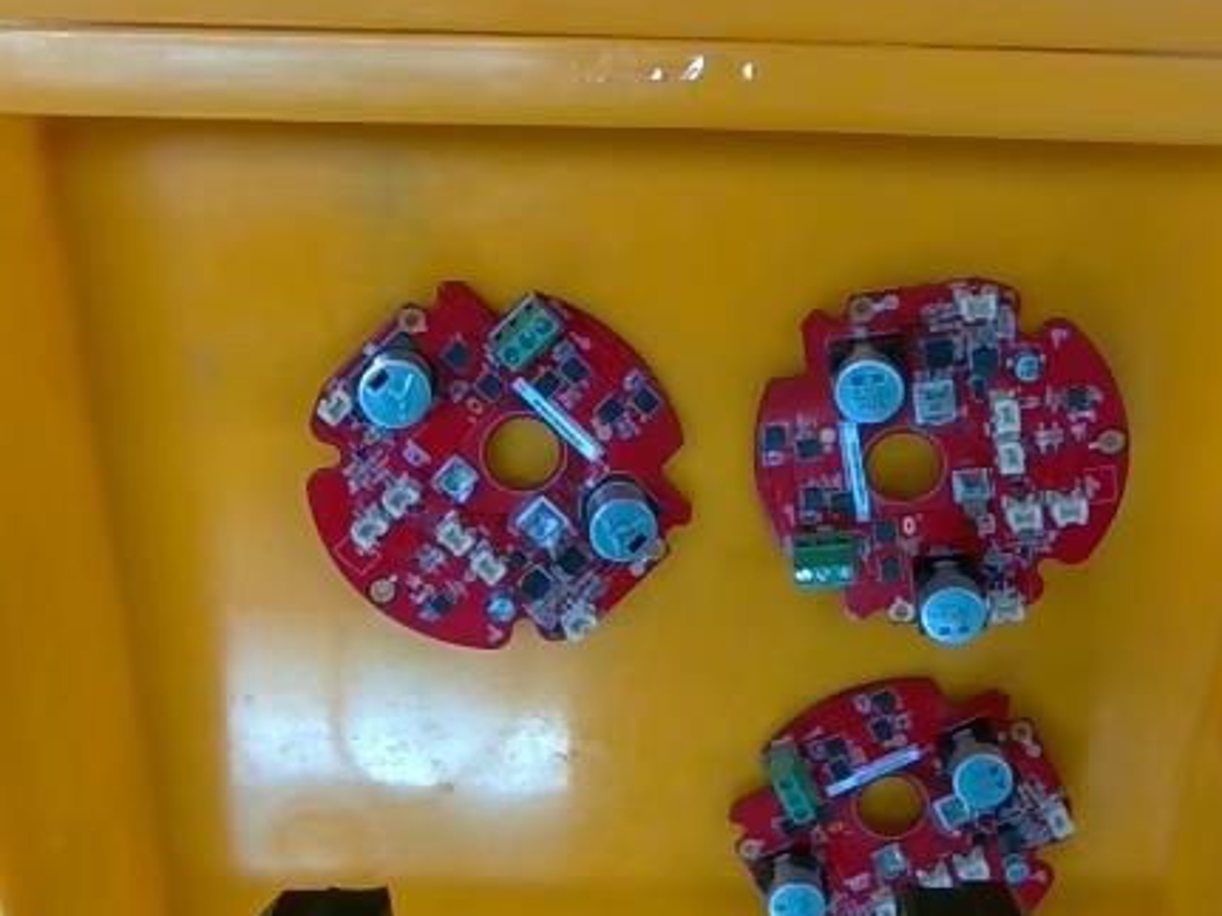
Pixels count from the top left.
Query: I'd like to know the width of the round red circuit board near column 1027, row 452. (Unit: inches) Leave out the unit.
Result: 3.4
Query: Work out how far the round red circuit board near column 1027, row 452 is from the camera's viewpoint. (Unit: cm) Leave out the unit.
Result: 27.2
